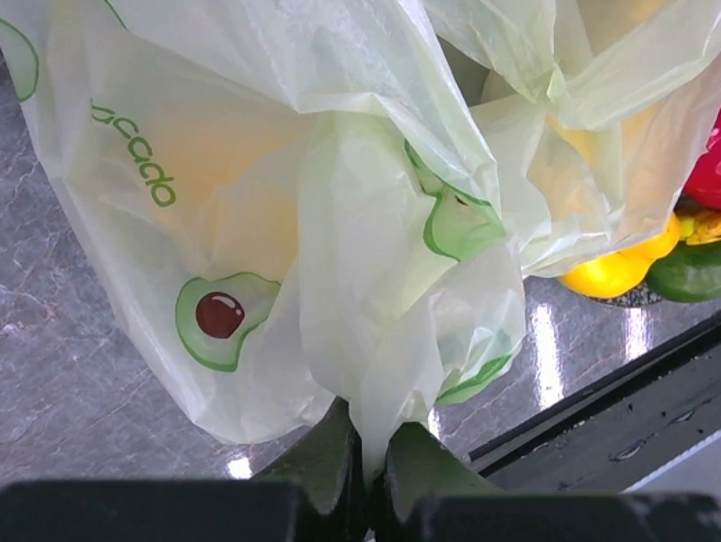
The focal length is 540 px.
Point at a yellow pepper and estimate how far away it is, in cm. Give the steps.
Pixel: (609, 275)
Edges: (578, 292), (678, 237)
Apparent size = sqrt((678 - 578)^2 + (292 - 237)^2) = 114 px
True size ≈ 6.5 cm
Depth = focal length * true size / apparent size = 540 * 6.5 / 114 = 30.8 cm
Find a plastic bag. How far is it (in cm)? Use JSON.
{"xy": [607, 86], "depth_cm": 19.0}
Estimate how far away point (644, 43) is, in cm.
18.0
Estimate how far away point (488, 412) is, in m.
0.409
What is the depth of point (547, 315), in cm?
39.4
